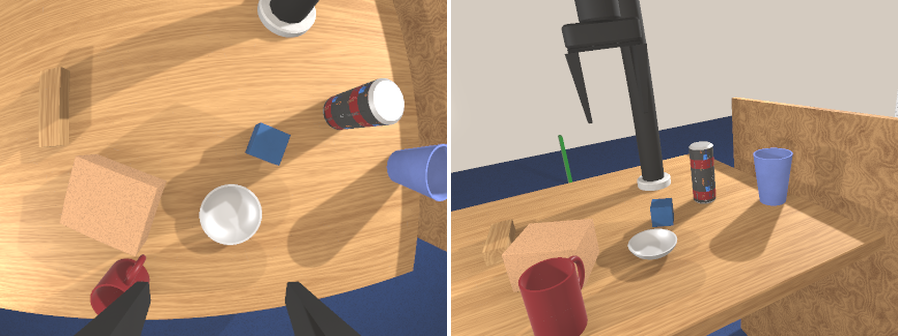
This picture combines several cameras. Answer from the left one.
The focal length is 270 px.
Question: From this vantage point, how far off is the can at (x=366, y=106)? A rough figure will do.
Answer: 10 inches

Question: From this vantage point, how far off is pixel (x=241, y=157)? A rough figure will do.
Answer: 15 inches

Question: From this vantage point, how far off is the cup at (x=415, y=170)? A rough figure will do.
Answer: 12 inches

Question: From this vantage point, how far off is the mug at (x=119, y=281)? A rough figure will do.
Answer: 12 inches

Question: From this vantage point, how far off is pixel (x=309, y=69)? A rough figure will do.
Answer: 15 inches

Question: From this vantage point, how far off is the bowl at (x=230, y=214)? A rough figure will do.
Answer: 15 inches

